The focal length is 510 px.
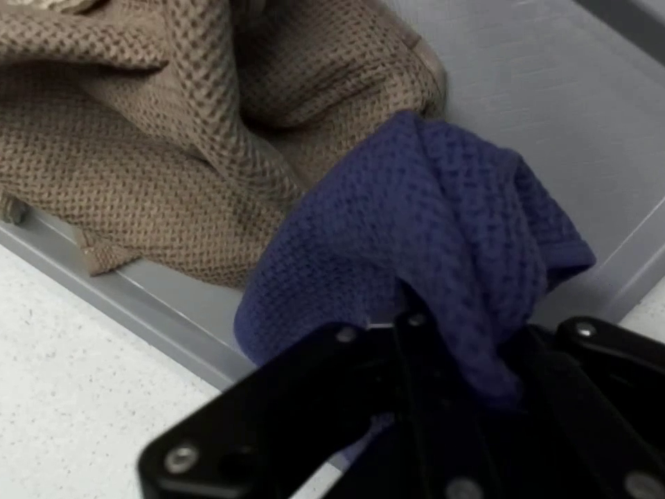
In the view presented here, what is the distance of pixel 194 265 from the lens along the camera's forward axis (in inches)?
10.50

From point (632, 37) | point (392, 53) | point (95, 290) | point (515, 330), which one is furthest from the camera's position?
point (95, 290)

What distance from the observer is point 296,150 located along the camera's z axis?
24.1 cm

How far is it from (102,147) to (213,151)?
0.112 m

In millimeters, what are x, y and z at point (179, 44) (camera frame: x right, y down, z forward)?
(-54, -72, 179)

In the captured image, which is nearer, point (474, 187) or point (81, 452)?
point (474, 187)

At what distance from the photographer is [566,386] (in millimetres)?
92

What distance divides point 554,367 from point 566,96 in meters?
0.194

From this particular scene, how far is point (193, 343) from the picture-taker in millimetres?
316

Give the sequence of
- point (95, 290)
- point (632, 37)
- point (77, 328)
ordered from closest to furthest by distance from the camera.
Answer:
1. point (632, 37)
2. point (95, 290)
3. point (77, 328)

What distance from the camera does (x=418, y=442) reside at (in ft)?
0.259

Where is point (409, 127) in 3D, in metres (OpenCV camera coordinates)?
(0.022, -0.034, 0.141)

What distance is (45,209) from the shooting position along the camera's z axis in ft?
0.862

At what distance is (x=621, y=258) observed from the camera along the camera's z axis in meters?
0.263

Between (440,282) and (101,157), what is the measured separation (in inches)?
8.54

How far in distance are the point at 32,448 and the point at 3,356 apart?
0.247 ft

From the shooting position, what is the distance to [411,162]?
0.438 feet

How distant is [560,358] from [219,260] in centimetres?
19.5

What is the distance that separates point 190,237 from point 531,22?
20.1 centimetres

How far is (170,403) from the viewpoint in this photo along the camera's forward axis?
0.346 m

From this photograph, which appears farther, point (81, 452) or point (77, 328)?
point (81, 452)

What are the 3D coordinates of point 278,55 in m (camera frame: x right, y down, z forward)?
(-0.023, -0.083, 0.216)

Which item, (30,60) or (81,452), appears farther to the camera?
(81,452)
